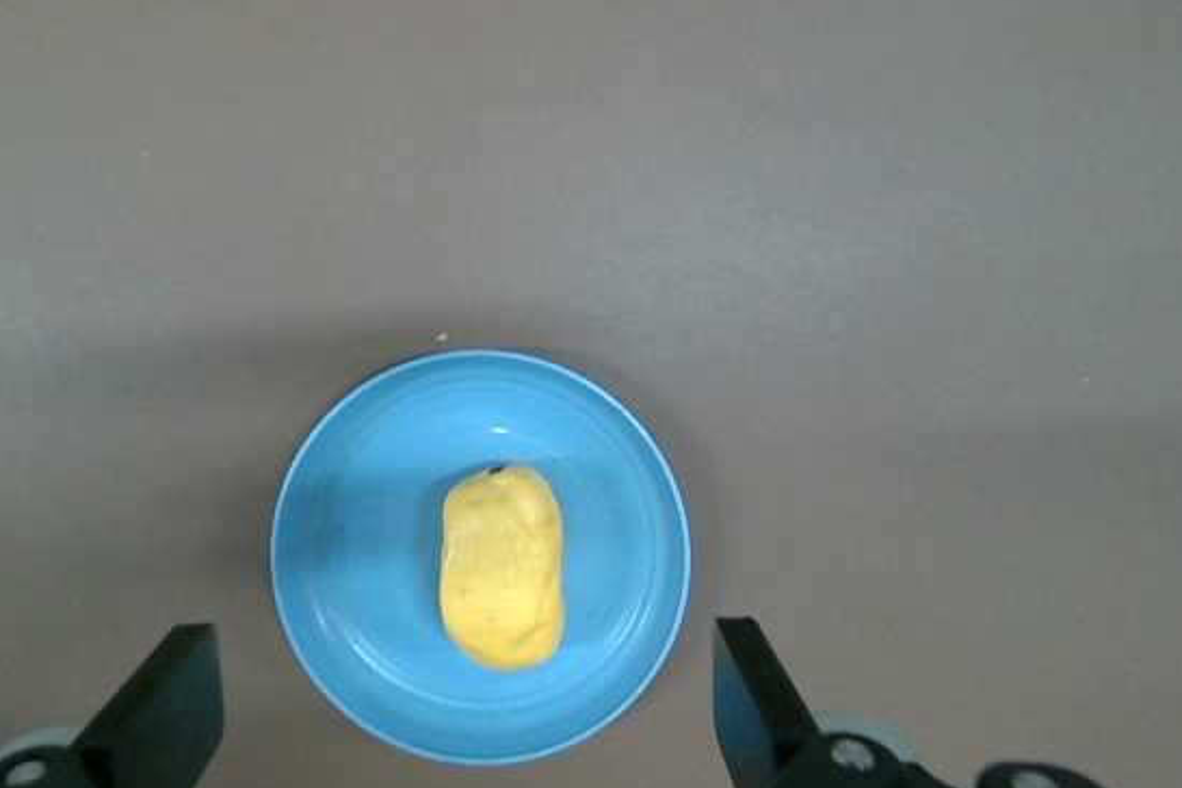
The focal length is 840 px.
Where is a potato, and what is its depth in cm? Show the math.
Pixel: (503, 568)
Edges: (499, 468), (504, 670)
Apparent size = sqrt((504 - 499)^2 + (670 - 468)^2) = 202 px
Physical size: about 9.0 cm
Depth = focal length * physical size / apparent size = 840 * 9.0 / 202 = 37.4 cm
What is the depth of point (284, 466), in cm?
41.7
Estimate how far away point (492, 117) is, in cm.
40.9
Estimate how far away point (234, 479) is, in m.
0.417
